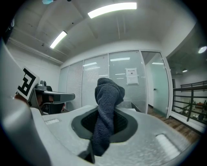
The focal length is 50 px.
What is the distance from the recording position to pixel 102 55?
1800 mm

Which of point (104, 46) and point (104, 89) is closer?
point (104, 89)

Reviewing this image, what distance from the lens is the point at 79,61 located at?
7.275 feet

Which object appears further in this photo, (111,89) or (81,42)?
(81,42)

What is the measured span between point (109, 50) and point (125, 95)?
175.5 centimetres

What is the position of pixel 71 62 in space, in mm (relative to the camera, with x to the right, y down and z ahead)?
(-1860, -1109, 2446)

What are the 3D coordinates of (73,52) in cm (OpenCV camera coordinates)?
(-194.1, -189.9, 258.9)

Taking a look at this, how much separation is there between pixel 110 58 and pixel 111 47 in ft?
1.832

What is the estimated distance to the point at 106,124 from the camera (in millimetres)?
61

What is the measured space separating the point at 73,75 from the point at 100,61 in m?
1.531

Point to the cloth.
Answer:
(107,97)

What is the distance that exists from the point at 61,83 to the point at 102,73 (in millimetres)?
2813

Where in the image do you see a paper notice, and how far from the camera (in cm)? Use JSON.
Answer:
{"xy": [131, 76], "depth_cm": 135.2}

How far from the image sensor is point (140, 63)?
1318 millimetres

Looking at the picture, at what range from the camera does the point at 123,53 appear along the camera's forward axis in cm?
152.7

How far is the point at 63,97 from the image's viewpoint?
12.1cm

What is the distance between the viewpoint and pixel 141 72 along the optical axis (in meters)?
1.282

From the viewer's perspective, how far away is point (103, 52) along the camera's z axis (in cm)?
181.9

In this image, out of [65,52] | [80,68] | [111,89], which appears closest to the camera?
[111,89]
